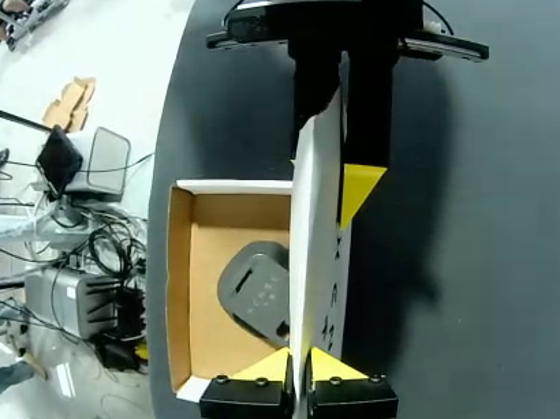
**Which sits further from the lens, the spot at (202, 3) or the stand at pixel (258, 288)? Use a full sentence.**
Looking at the stand at pixel (258, 288) and the spot at (202, 3), the one further back is the spot at (202, 3).

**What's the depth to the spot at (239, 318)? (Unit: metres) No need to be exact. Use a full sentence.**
The z-distance from the camera to the spot at (239, 318) is 0.25 metres.

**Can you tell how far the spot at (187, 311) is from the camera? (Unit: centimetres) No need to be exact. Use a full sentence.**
The camera is separated from the spot at (187, 311) by 27 centimetres.

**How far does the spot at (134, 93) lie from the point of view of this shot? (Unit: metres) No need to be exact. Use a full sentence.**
Seen from the camera, the spot at (134, 93) lies at a depth of 1.21 metres.

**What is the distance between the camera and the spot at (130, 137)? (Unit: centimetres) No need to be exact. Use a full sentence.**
Measured from the camera, the spot at (130, 137) is 115 centimetres away.

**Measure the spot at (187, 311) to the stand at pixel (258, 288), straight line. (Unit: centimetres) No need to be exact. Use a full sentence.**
A string stretched from the spot at (187, 311) to the stand at pixel (258, 288) would measure 9 centimetres.

